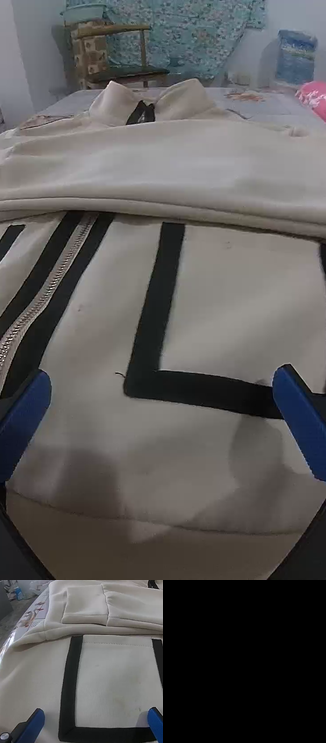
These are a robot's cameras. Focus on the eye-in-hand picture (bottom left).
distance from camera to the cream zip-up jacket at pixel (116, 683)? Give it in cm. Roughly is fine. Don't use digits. twelve centimetres
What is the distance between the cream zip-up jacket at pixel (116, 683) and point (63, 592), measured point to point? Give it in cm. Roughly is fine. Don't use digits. twenty centimetres
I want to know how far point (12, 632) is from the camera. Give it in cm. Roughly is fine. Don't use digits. twenty-one centimetres
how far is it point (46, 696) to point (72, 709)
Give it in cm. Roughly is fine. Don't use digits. three centimetres
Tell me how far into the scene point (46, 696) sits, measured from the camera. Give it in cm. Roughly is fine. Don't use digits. twelve centimetres
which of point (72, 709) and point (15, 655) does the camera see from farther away point (15, 655)
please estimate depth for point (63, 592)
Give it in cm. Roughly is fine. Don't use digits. twenty-two centimetres
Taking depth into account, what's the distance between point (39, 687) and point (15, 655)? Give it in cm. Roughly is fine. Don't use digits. six centimetres
